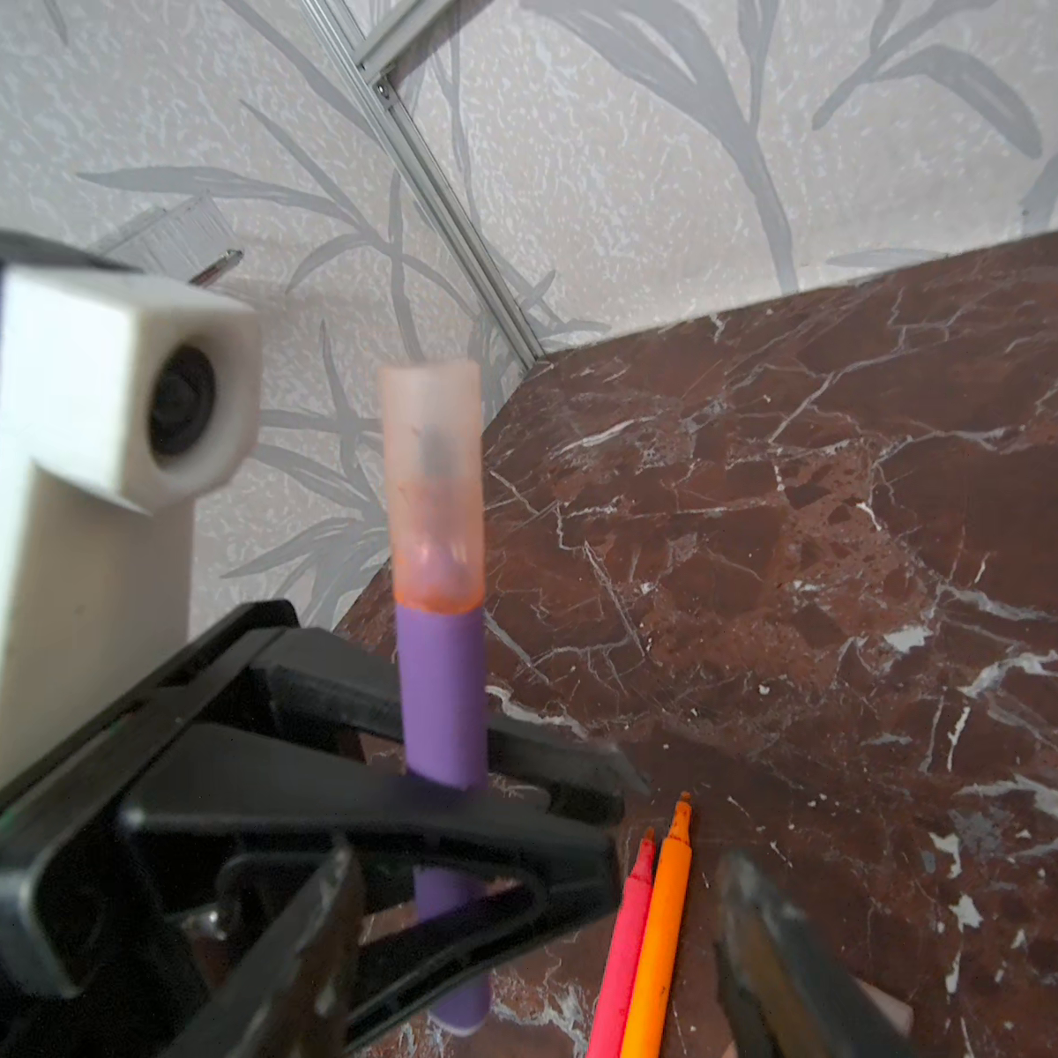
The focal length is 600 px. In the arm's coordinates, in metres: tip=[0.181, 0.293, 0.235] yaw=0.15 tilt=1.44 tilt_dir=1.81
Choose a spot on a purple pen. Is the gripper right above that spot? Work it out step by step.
Purple pen: at (442, 687)
Spot straight below the gripper: (537, 886)
Offset right in the image ≈ 0.000 m
Offset up in the image ≈ 0.019 m
Image right, in the arm's axes = (cos(yaw), sin(yaw)) = (cos(0.15), sin(0.15)) = (0.989, 0.149)
Image up, in the arm's axes = (-sin(yaw), cos(yaw)) = (-0.149, 0.989)
Move = offset right × image right + offset up × image up = 0.000 × (0.989, 0.149) + 0.019 × (-0.149, 0.989) = (-0.003, 0.019) m
New position = tip + move = (0.181, 0.293) + (-0.003, 0.019) = (0.178, 0.312) m
Distance to move = √((-0.003)² + 0.019²) = 0.019 m
Lined up (within 0.02 m)? 0.019 < 0.02, so yes
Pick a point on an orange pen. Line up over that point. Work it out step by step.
Orange pen: at (664, 916)
Spot straight below the gripper: (537, 886)
Offset right in the image ≈ -0.056 m, ignoring height (the point only appears right of the landing spot because of the viewpoint)
Offset up in the image ≈ 0.080 m, ignoring height (the point only appears below the landing spot because of the viewpoint)
Image right, in the arm's axes = (cos(yaw), sin(yaw)) = (cos(0.15), sin(0.15)) = (0.989, 0.149)
Image up, in the arm's axes = (-sin(yaw), cos(yaw)) = (-0.149, 0.989)
Move = offset right × image right + offset up × image up = -0.056 × (0.989, 0.149) + 0.080 × (-0.149, 0.989) = (-0.067, 0.071) m
New position = tip + move = (0.181, 0.293) + (-0.067, 0.071) = (0.114, 0.364) m
Distance to move = √((-0.067)² + 0.071²) = 0.098 m
Already lined up (within 0.02 m)? 0.098 ≥ 0.02, so no
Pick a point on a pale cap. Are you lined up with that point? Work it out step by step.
Pale cap: at (435, 486)
Spot straight below the gripper: (537, 886)
Offset right in the image ≈ 0.016 m, ignoring height (the point only appears left of the landing spot because of the viewpoint)
Offset up in the image ≈ 0.028 m
Image right, in the arm's axes = (cos(yaw), sin(yaw)) = (cos(0.15), sin(0.15)) = (0.989, 0.149)
Image up, in the arm's axes = (-sin(yaw), cos(yaw)) = (-0.149, 0.989)
Move = offset right × image right + offset up × image up = 0.016 × (0.989, 0.149) + 0.028 × (-0.149, 0.989) = (0.012, 0.030) m
New position = tip + move = (0.181, 0.293) + (0.012, 0.030) = (0.193, 0.323) m
Distance to move = √(0.012² + 0.030²) = 0.032 m
Lined up (within 0.02 m)? 0.032 ≥ 0.02, so no
